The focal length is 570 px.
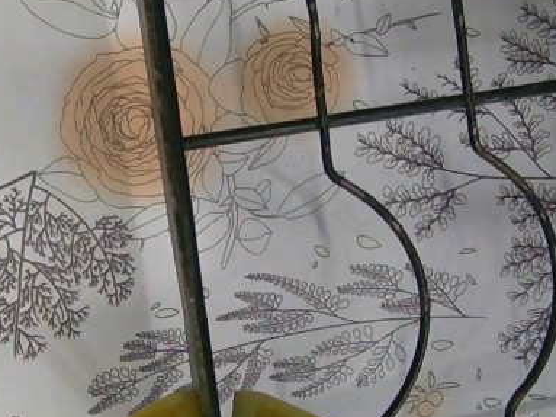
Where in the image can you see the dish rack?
[174,156]

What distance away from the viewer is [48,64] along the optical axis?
0.137 metres

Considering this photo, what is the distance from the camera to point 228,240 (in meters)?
0.150

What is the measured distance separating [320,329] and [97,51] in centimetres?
9.4

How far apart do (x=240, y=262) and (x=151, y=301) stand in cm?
2.6

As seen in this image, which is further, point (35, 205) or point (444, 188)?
point (444, 188)

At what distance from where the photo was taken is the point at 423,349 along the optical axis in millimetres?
163

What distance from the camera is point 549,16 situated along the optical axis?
0.166 meters

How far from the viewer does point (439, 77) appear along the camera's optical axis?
0.160 metres

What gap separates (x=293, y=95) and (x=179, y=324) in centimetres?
6.8

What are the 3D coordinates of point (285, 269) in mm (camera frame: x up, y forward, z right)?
(-16, 153, 2)

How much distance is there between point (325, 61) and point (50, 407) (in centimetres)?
11.7

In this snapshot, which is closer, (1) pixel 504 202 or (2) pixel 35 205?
(2) pixel 35 205

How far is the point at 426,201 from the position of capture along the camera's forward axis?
0.529 feet

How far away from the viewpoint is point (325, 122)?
0.503 feet

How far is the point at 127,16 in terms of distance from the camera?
0.141 metres

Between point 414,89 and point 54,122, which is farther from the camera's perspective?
point 414,89

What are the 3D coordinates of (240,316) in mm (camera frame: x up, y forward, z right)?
(-29, 151, -10)
